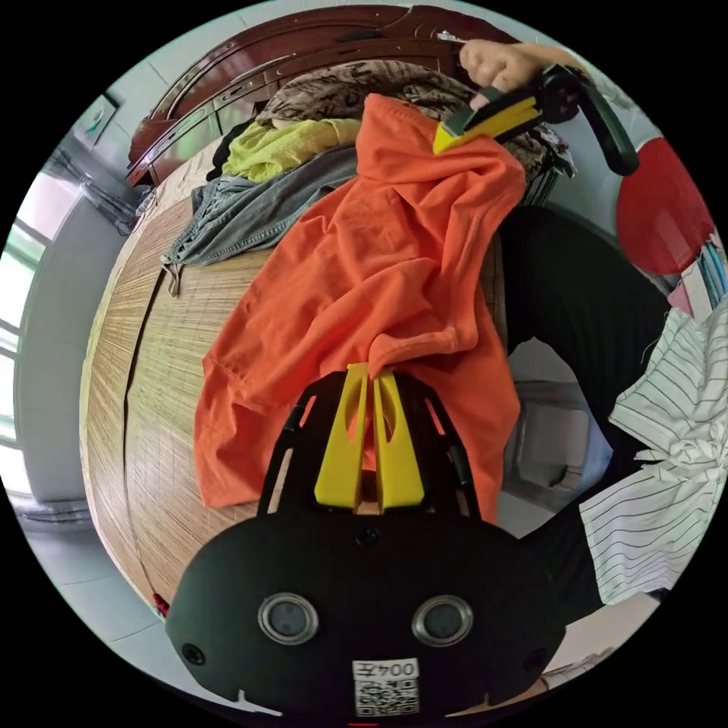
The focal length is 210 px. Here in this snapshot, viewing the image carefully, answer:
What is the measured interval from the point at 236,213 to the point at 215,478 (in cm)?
42.7

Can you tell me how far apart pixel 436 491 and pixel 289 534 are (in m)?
0.048

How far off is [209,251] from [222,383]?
289 mm

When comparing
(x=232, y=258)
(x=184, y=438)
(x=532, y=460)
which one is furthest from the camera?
(x=532, y=460)

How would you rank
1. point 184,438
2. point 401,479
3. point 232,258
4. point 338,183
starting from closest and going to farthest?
point 401,479 → point 338,183 → point 184,438 → point 232,258

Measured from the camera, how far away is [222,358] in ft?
0.810

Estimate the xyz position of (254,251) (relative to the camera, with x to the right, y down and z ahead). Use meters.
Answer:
(-0.215, -0.228, 0.338)

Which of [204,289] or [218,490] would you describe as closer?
[218,490]

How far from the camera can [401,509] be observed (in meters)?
0.060

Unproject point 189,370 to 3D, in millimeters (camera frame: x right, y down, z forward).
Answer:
(-329, -1, 317)

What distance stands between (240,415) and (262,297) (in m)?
0.155

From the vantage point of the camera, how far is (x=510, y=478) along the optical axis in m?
0.568

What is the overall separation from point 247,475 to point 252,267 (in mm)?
344

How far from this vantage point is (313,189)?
248 mm

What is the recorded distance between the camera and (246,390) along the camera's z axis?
0.234 metres

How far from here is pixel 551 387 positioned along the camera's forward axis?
18.57 inches

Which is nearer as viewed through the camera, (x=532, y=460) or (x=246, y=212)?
(x=246, y=212)

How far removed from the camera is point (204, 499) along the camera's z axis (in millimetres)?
250

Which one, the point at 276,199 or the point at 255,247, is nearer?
the point at 276,199

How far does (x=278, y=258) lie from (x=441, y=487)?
31.7 centimetres

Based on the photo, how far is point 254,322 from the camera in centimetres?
25.4

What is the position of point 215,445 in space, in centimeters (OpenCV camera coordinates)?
(-19.8, 9.7, 22.9)

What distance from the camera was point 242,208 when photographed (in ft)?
0.858
